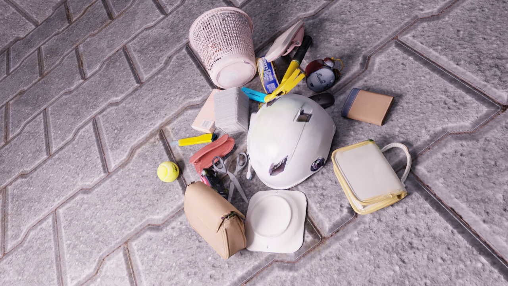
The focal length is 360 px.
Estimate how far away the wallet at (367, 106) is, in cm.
95.5
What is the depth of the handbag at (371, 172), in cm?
84.4
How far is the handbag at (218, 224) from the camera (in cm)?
92.4
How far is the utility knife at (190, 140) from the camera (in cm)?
119.2
